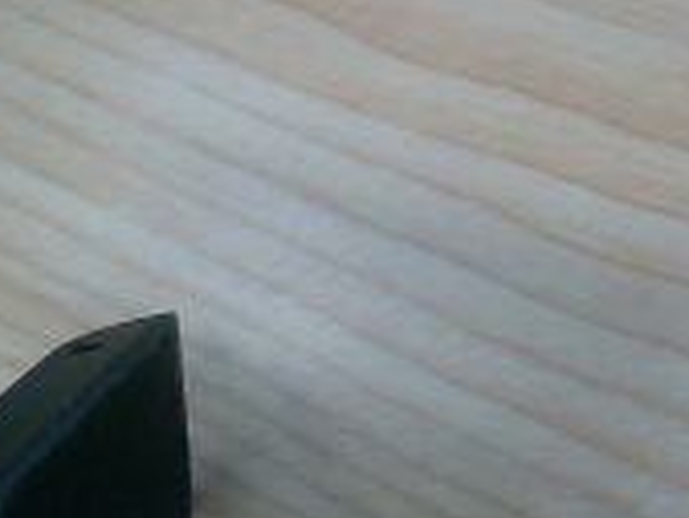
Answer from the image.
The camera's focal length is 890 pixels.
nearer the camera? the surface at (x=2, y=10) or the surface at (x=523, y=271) the surface at (x=523, y=271)
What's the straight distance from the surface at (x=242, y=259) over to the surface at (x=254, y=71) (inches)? 1.3 in
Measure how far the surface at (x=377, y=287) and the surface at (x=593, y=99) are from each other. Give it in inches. 1.7 in
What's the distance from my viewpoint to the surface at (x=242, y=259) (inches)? 4.7 in
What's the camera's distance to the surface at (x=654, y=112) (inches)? 4.9 in
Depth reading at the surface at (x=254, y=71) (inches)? 5.4 in
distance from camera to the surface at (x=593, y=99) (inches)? 5.0 in
